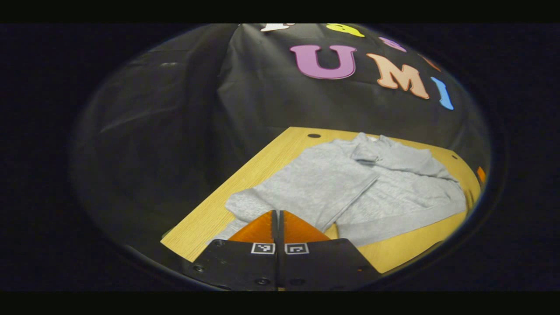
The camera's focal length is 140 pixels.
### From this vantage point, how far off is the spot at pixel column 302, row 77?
0.561 m

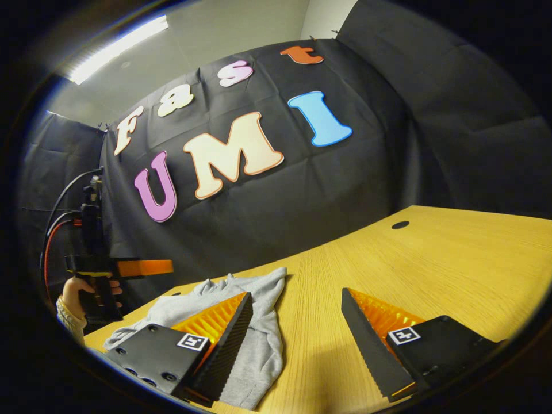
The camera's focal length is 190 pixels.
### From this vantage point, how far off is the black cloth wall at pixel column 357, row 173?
0.630 m

